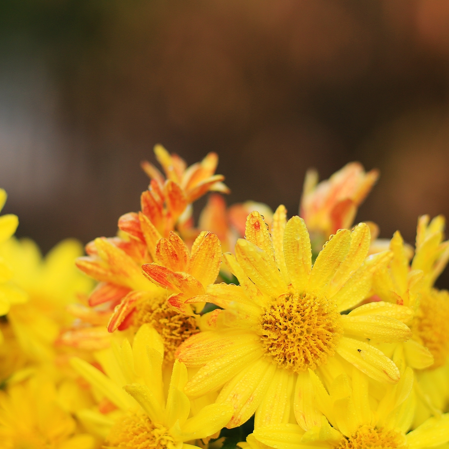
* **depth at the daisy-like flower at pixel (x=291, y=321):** 12 centimetres
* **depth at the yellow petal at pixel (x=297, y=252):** 12 centimetres
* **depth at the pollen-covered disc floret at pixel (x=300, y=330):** 12 centimetres
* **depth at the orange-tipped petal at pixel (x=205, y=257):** 12 centimetres
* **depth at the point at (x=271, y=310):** 12 centimetres
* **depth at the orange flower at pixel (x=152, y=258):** 13 centimetres
